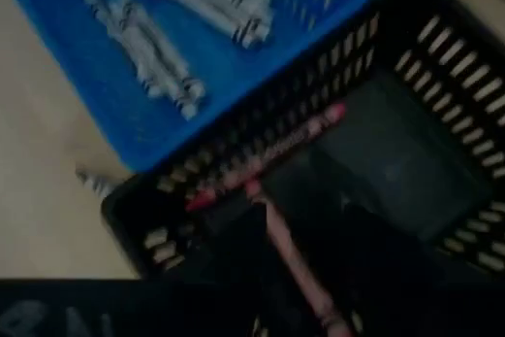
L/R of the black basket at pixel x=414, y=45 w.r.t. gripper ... right
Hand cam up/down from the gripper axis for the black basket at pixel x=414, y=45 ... up
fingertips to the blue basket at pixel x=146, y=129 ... 3 in
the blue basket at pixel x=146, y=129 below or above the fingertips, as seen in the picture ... above
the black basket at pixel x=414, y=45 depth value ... 5 in
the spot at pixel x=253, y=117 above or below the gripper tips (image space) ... above
